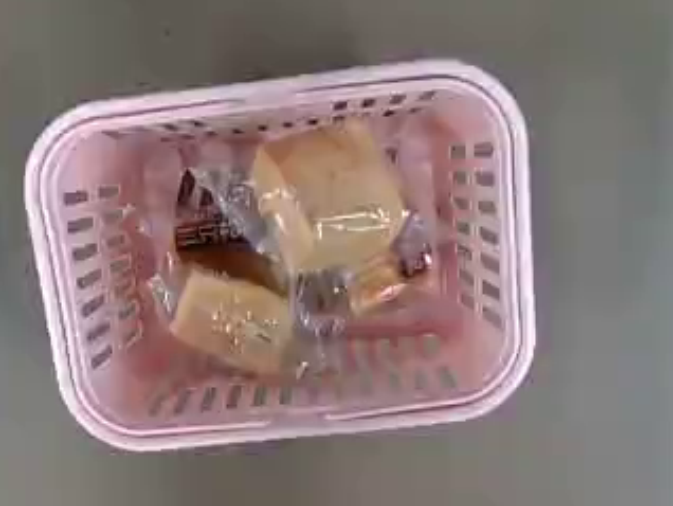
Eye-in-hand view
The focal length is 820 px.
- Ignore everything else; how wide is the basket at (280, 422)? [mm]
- About 275 millimeters.
